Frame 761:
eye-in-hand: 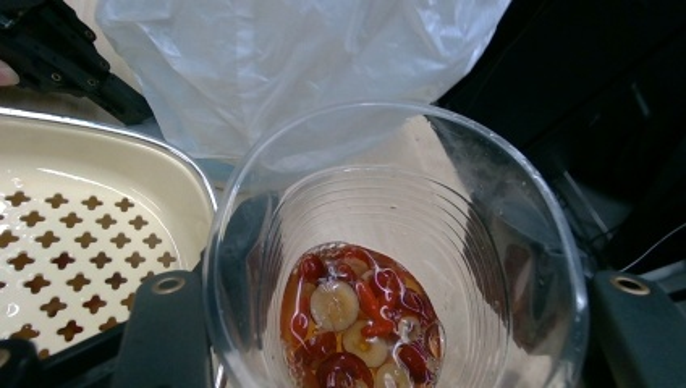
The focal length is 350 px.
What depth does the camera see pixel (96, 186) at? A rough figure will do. 16 centimetres
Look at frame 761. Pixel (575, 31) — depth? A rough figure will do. 114 centimetres
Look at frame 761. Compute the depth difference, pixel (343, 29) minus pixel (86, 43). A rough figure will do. -7 centimetres
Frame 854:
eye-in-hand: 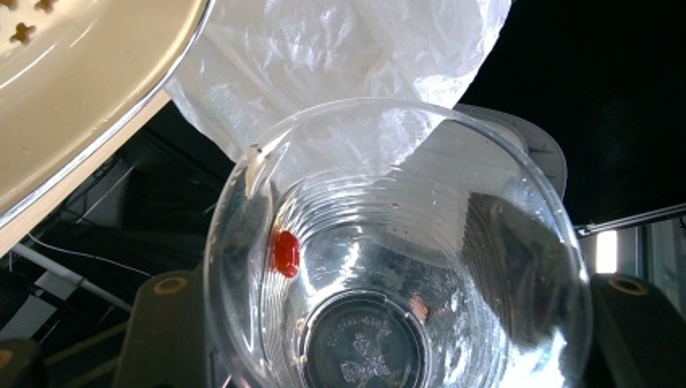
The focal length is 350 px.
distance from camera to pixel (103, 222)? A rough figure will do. 191 centimetres
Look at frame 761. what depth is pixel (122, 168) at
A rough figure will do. 16 centimetres
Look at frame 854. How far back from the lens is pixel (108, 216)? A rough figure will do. 192 centimetres
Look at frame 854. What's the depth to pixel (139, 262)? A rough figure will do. 165 centimetres
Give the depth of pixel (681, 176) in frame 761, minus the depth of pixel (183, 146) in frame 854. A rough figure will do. -38 centimetres
